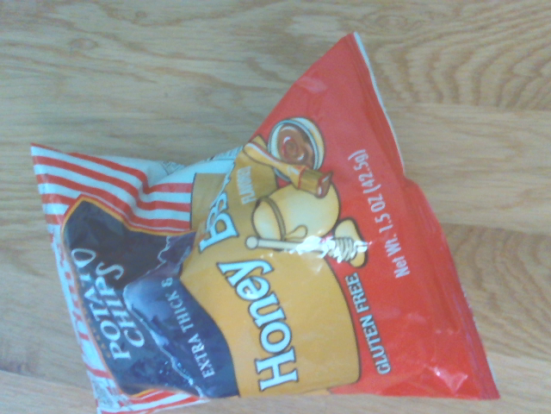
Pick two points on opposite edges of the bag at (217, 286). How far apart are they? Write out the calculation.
Real size ~ 14.0 cm
Edges: (77, 336), (432, 212)
Apparent size = sqrt((432 - 77)**2 + (336 - 212)**2) = 376 px
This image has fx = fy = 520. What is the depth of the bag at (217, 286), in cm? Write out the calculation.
Depth = focal length * real size / apparent size = 520 * 14.0 / 376 = 19.4 cm
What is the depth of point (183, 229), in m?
0.214
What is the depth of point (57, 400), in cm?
26.0
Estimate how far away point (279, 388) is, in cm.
18.3
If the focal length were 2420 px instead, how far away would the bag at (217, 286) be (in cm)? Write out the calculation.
Depth = focal length * real size / apparent size = 2420 * 14.0 / 376 = 90.1 cm
